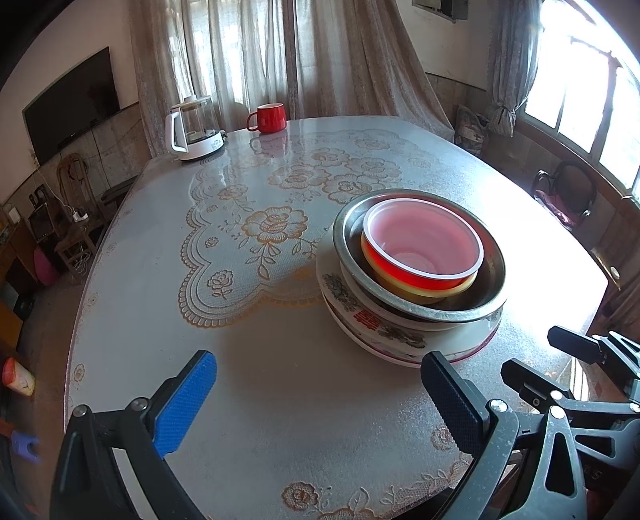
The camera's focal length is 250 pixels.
distance from camera to pixel <330, 232>?
=> 26 cm
What is the depth value of pixel <393, 394>?
=> 19 cm
Pixel <250, 349> is it farther from camera than pixel <222, 183>? Answer yes or no.
=> no
Under 40 cm from the camera, pixel <477, 274>? Answer yes or no.
=> yes
is pixel <143, 357> further away than 50 cm from cam
Answer yes or no.
=> no
Let me check the distance from pixel <477, 274> to pixel <330, 232>.
=> 16 cm
How far is pixel <237, 433> from where the picture was taken?
=> 17 cm
